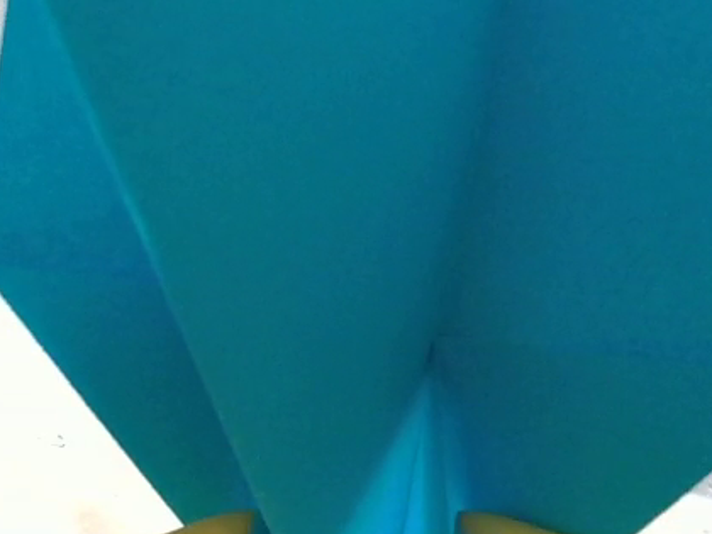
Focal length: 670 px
From the camera's point of view, is the spot at (x=441, y=334) or the spot at (x=589, y=134) farther away? Answer: I'd go with the spot at (x=441, y=334).
Tell me how far into the scene the spot at (x=565, y=372) sits, measured from the camera. Answer in mm. Answer: 79mm.
From this vantage point, how far off is the spot at (x=531, y=9), in mm? Answer: The spot at (x=531, y=9) sits about 78mm away.
Need depth of the spot at (x=46, y=70) from the camera. Answer in mm. Answer: The depth is 69mm.
How far do you reckon the spot at (x=351, y=455) is from the spot at (x=441, y=334), in mm? Answer: About 22mm, straight-line.
Can you measure the spot at (x=589, y=134) to the spot at (x=595, y=221), in mm? Answer: Estimated: 10mm.
